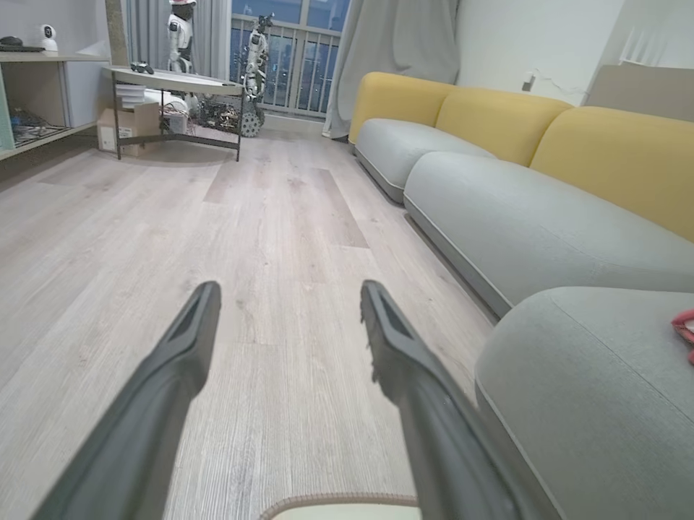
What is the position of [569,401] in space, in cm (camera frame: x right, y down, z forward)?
(31.9, 20.4, 55.1)

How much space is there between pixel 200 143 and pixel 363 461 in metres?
2.422

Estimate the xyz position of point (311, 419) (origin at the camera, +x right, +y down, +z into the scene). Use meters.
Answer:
(-0.071, 0.317, 0.708)

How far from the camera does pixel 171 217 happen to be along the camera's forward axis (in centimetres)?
134.1

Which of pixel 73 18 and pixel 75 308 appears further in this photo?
pixel 73 18

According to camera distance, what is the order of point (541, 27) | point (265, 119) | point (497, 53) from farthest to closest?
1. point (265, 119)
2. point (497, 53)
3. point (541, 27)

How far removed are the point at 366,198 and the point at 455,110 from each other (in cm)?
117.8

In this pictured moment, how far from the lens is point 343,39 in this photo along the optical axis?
11.121 ft

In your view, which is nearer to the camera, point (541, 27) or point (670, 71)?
point (670, 71)

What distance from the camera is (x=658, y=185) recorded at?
1.284 meters

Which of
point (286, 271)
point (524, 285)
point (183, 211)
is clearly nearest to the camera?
point (524, 285)

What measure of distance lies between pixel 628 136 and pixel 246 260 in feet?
4.905

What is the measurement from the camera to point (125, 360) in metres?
0.711

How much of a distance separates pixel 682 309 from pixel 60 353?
3.861 feet

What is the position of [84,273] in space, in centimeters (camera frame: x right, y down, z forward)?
(-76.0, 4.0, 92.9)

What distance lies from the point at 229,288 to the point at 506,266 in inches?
31.92

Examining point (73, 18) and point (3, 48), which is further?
point (73, 18)

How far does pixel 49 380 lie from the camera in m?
0.624

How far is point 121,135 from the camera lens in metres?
1.817

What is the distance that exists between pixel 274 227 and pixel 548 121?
4.808ft

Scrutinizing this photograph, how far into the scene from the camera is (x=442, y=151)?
177.1 cm

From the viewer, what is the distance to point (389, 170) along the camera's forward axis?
6.702 feet

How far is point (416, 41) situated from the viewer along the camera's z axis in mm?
3280
